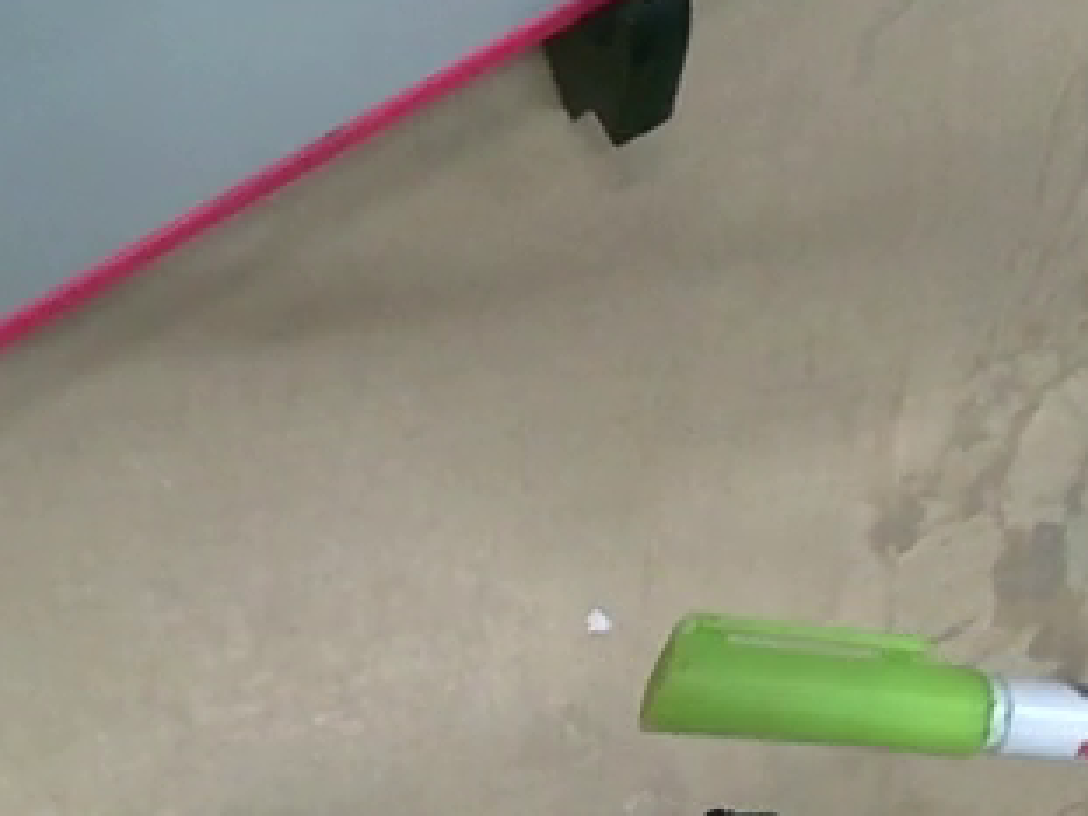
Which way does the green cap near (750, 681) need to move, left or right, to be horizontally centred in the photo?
left
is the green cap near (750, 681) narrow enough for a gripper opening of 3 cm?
yes
